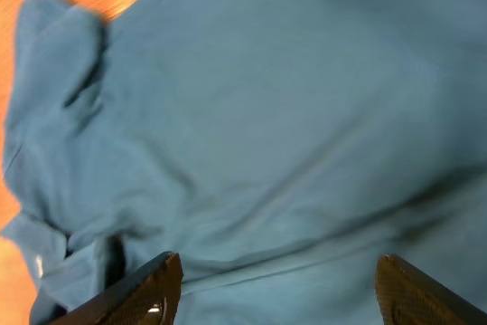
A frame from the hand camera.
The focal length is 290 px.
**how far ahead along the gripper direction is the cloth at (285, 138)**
The approach depth from the fingertips to the cloth at (285, 138) is about 17.2 centimetres.

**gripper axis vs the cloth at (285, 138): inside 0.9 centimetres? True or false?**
False

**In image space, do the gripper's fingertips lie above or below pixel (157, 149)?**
The gripper's fingertips appear below pixel (157, 149) in the image.

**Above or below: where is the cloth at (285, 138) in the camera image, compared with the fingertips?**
The cloth at (285, 138) appears above the fingertips in the camera image.

